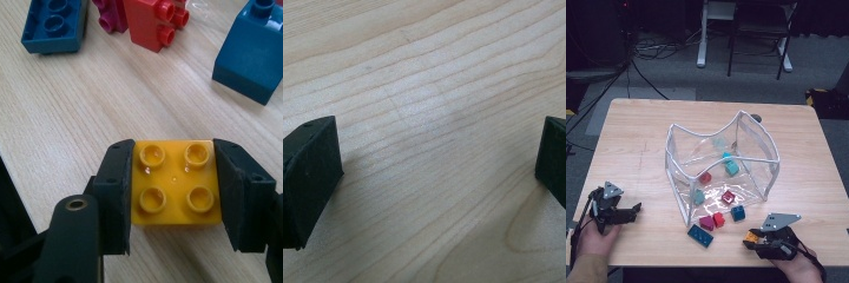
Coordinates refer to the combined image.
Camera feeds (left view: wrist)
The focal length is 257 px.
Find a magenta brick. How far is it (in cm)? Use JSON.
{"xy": [110, 14], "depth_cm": 14.6}
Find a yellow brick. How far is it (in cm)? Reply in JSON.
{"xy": [176, 183], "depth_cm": 8.6}
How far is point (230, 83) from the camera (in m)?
0.131
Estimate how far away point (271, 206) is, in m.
0.070
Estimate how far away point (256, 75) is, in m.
0.119
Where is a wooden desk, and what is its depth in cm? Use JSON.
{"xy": [48, 118], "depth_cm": 13.7}
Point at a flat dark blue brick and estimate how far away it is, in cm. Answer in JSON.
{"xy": [52, 27], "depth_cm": 15.4}
